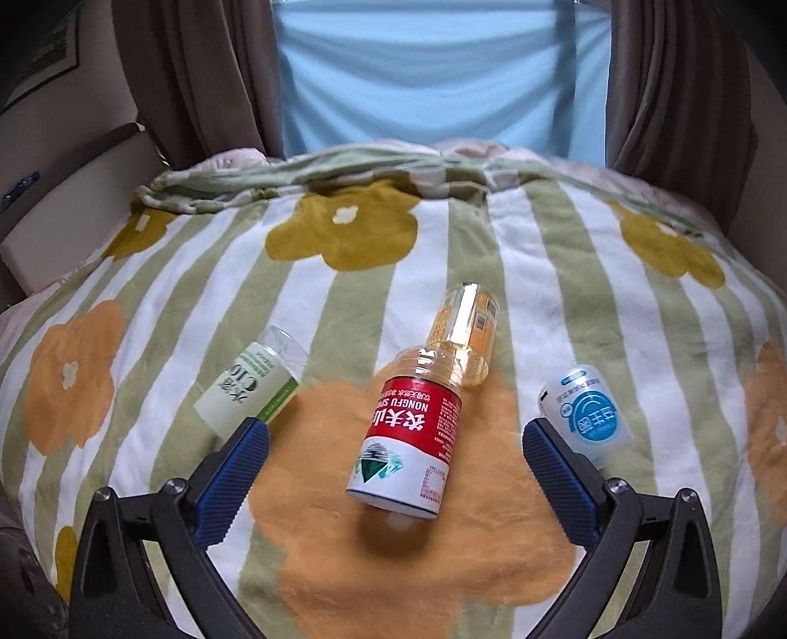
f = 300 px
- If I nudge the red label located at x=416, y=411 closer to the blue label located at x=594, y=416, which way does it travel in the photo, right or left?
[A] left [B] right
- [B] right
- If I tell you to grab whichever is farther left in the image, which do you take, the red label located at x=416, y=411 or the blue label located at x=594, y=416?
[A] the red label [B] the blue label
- [A] the red label
